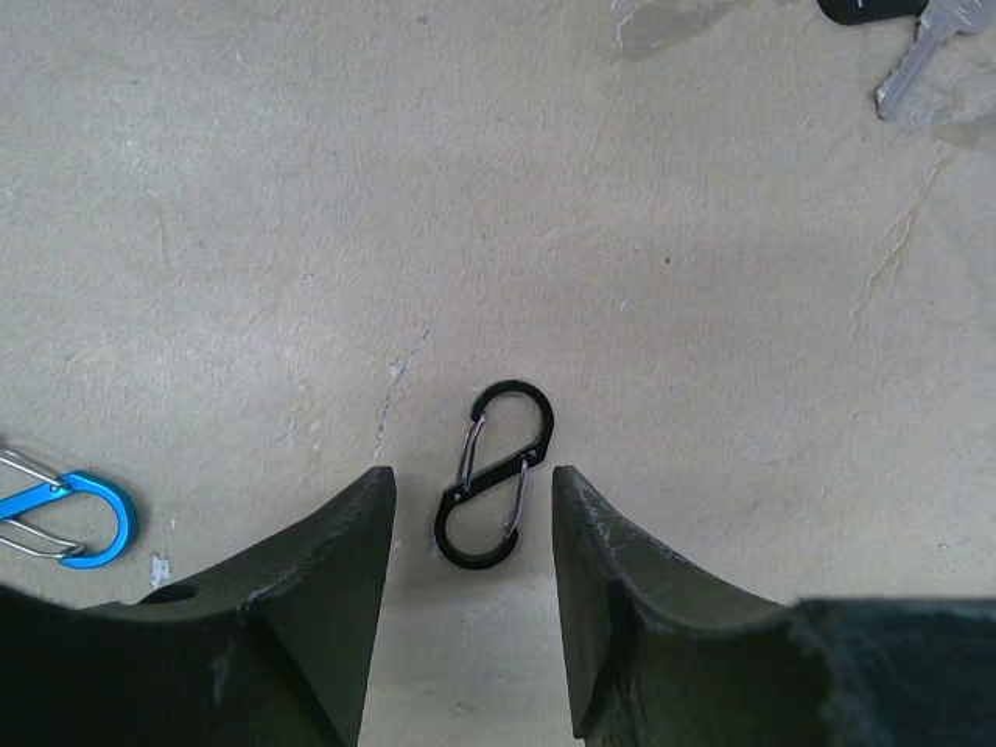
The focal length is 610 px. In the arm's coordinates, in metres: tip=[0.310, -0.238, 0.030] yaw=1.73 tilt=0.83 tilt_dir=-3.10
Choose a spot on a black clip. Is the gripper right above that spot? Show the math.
Black clip: pixel (472, 483)
Where the gripper would land: (468, 471)
Offset right in the image ≈ 0.001 m
Offset up in the image ≈ -0.002 m
Image right, in the arm's axes = (cos(yaw), sin(yaw)) = (cos(1.73), sin(1.73)) = (-0.159, 0.987)
Image up, in the arm's axes = (-sin(yaw), cos(yaw)) = (-0.987, -0.159)
Move = offset right × image right + offset up × image up = 0.001 × (-0.159, 0.987) + (-0.002) × (-0.987, -0.159) = (0.002, 0.001) m
Goal = tip + move = (0.310, -0.238) + (0.002, 0.001) = (0.312, -0.237) m
Distance to move = √(0.002² + 0.001²) = 0.002 m
Lined up (within 0.02 m)? 0.002 < 0.02, so yes
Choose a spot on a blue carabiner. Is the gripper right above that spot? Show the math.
Blue carabiner: pixel (78, 481)
Where the gripper would land: (468, 471)
Offset right in the image ≈ -0.094 m
Offset up in the image ≈ 0.000 m
Image right, in the arm's axes = (cos(yaw), sin(yaw)) = (cos(1.73), sin(1.73)) = (-0.159, 0.987)
Image up, in the arm's axes = (-sin(yaw), cos(yaw)) = (-0.987, -0.159)
Move = offset right × image right + offset up × image up = -0.094 × (-0.159, 0.987) + 0.000 × (-0.987, -0.159) = (0.015, -0.093) m
Goal = tip + move = (0.310, -0.238) + (0.015, -0.093) = (0.325, -0.331) m
Distance to move = √(0.015² + (-0.093)²) = 0.094 m
Lined up (within 0.02 m)? 0.094 ≥ 0.02, so no
